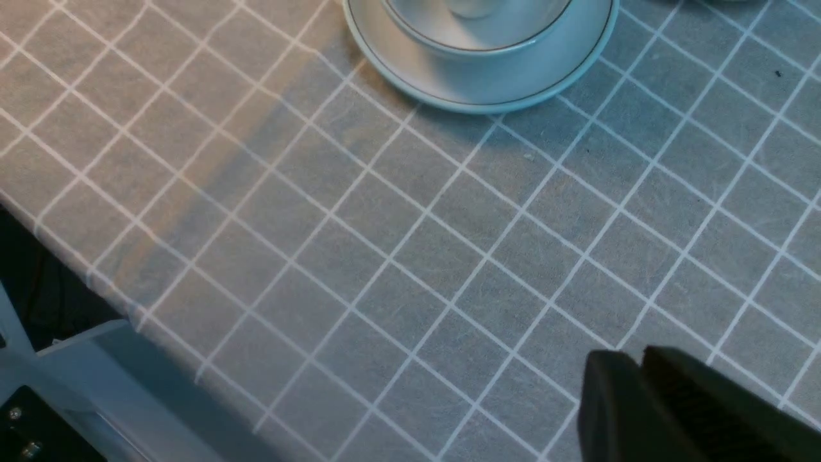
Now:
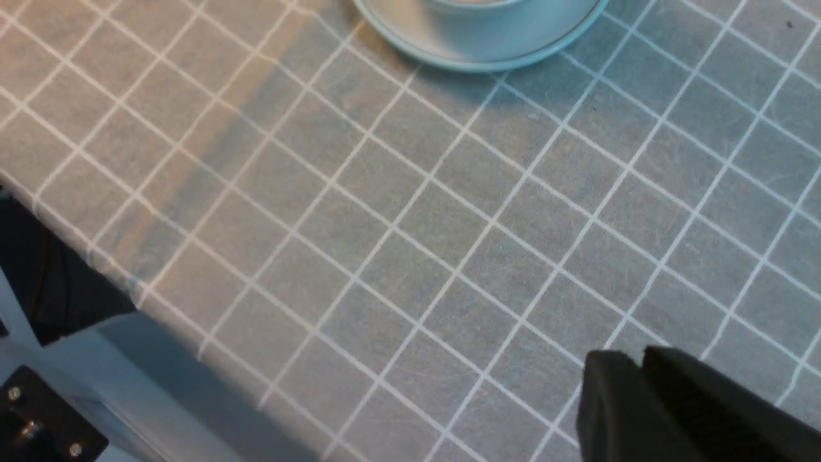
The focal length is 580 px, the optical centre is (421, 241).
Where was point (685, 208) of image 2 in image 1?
[675, 249]
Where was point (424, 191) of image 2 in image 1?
[421, 225]
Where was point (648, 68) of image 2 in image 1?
[640, 111]
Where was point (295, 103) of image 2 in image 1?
[297, 135]
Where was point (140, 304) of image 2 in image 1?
[139, 328]
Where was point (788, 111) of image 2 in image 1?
[776, 157]
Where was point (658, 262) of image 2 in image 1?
[647, 299]
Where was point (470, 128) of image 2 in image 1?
[467, 166]
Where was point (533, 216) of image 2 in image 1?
[526, 252]
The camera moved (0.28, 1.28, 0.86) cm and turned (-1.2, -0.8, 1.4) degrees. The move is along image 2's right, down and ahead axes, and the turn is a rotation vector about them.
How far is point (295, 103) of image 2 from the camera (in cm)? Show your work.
In image 1: (297, 135)
Lens distortion: small
Without the rotation = (297, 135) rotated by (1.2, 0.8, -1.4) degrees = (302, 126)
Shift in y = 126 - 103 = 23 px
Pixels from centre = 126 - 241 = -115 px
Depth = (focal length * move down - pixels from centre * move ahead) / shift = (580 * 1.28 - (-115) * 0.86) / 23 = (742.4 - (-98.9)) / 23 = 841.3 / 23 = 36.6 cm
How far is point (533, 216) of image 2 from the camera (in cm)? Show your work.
In image 1: (526, 252)
Lens distortion: small
Without the rotation = (526, 252) rotated by (1.2, 0.8, -1.4) degrees = (534, 237)
Shift in y = 237 - 216 = 21 px
Pixels from centre = 237 - 241 = -4 px
Depth = (focal length * move down - pixels from centre * move ahead) / shift = (580 * 1.28 - (-4) * 0.86) / 21 = (742.4 - (-3.44)) / 21 = 745.84 / 21 = 35.5 cm
